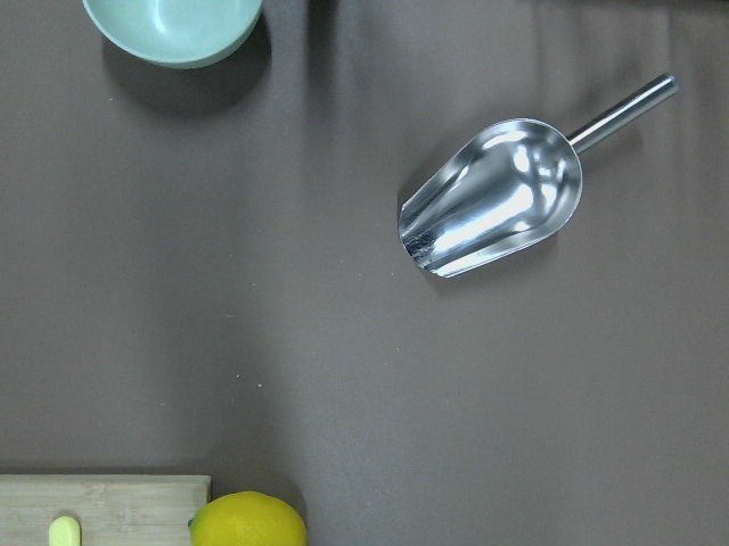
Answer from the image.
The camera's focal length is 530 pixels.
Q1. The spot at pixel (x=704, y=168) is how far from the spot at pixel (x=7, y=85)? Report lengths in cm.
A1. about 59 cm

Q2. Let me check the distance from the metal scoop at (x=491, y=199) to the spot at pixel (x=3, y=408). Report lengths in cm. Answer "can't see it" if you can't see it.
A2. about 42 cm

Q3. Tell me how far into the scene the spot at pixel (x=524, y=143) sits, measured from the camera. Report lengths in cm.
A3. about 41 cm

